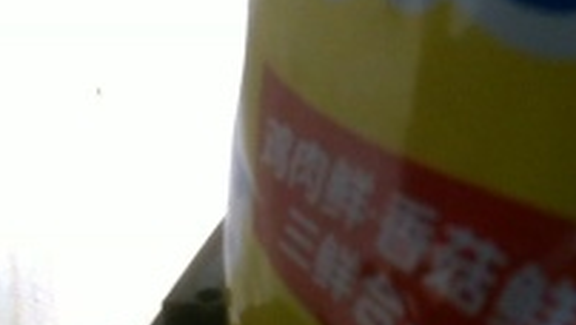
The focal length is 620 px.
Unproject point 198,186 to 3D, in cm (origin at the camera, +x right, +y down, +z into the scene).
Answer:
(-3.4, 1.0, 25.4)

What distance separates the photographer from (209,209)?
261mm

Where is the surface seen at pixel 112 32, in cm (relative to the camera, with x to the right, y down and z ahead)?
(-5.5, -4.1, 21.4)

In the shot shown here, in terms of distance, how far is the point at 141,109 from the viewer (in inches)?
8.92

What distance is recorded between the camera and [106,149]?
0.212 m

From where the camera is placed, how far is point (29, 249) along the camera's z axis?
18.6 cm

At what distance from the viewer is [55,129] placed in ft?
0.636

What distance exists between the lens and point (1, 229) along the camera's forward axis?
0.179 meters

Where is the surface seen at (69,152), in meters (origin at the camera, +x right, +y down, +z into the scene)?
(-0.064, -0.003, 0.199)

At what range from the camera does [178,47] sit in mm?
243

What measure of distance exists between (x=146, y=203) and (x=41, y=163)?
0.155 feet

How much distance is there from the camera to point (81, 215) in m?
0.202

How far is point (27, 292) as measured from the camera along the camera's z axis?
18.6 centimetres
